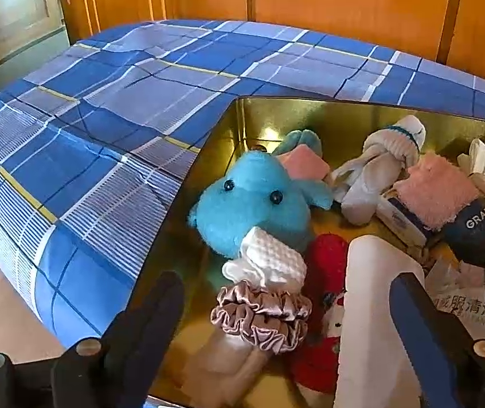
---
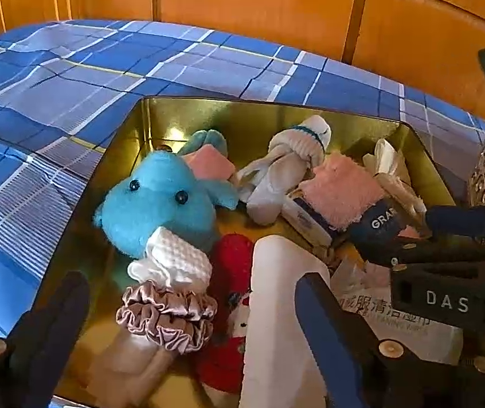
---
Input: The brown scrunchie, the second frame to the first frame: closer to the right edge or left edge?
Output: Right edge.
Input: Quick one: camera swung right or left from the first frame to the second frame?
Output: Right.
